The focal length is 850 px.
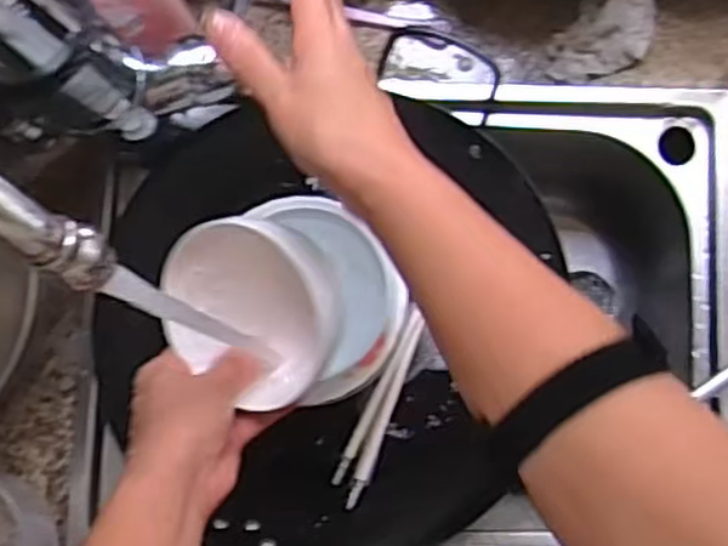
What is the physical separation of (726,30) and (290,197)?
35.6cm

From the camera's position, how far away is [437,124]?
63.1cm

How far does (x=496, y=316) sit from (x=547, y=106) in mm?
317

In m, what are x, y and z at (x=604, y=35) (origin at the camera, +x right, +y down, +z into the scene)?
(0.181, -0.178, 0.620)

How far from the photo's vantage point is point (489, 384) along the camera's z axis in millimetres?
355

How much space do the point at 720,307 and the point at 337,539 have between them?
327 mm

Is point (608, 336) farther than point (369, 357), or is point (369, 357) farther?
point (369, 357)

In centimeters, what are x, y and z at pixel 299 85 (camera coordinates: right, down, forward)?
(-3.0, -9.1, 41.6)

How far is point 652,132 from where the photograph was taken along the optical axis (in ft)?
2.045

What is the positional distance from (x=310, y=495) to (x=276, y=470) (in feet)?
0.108

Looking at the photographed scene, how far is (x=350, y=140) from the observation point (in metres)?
0.403

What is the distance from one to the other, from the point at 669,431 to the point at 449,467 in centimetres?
31.6

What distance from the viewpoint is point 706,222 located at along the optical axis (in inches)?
23.93

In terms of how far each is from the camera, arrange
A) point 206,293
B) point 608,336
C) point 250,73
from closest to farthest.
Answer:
point 608,336, point 250,73, point 206,293

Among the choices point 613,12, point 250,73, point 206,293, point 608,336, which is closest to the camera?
point 608,336

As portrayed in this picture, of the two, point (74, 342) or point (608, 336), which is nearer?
point (608, 336)

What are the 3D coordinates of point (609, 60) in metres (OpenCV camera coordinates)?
(0.186, -0.161, 0.624)

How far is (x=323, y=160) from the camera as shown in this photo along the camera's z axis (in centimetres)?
40.8

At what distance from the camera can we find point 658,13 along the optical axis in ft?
2.065

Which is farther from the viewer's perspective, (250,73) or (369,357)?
(369,357)

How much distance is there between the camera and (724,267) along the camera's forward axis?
59.9 centimetres

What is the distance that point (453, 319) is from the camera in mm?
370

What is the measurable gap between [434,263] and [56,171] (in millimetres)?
394
